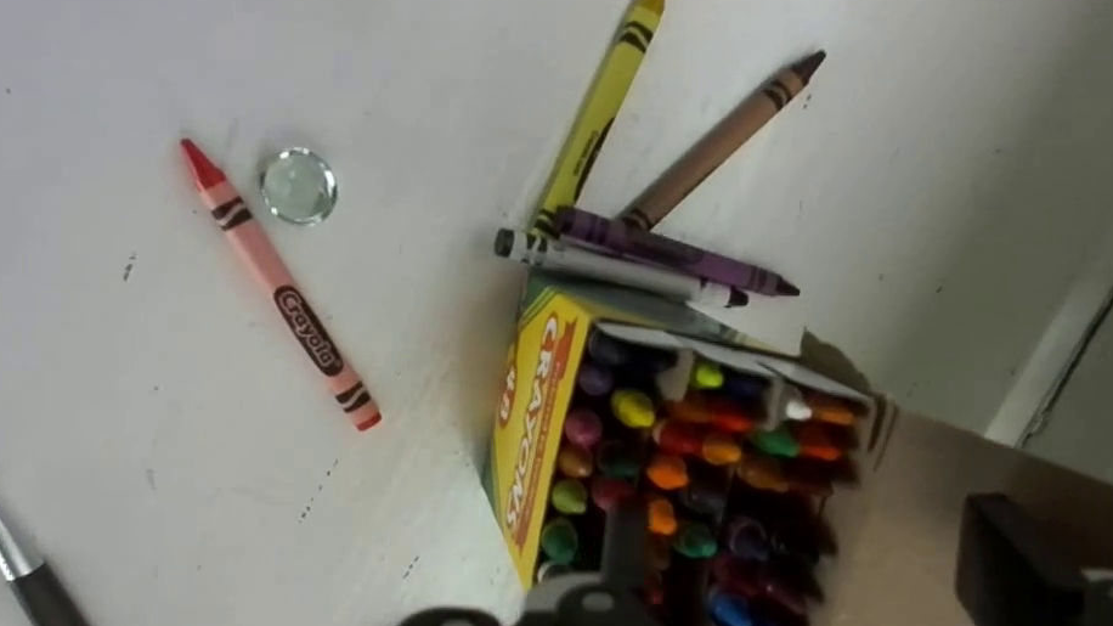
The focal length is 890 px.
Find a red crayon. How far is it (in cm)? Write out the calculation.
Location: (280, 287)
Edge pixels: (181, 138), (373, 427)
Size in the image = sqrt((373 - 181)**2 + (427 - 138)**2) = 347 px
True size ~ 9.2 cm
Depth = focal length * true size / size in the image = 890 * 9.2 / 347 = 23.6 cm
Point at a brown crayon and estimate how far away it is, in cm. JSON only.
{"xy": [723, 141], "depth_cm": 27.8}
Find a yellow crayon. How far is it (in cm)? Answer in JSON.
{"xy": [602, 110], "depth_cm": 26.2}
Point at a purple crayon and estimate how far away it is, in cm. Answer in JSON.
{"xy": [681, 253], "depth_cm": 27.7}
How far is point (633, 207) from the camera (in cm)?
27.9
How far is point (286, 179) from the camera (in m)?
0.24
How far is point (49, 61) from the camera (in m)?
0.22
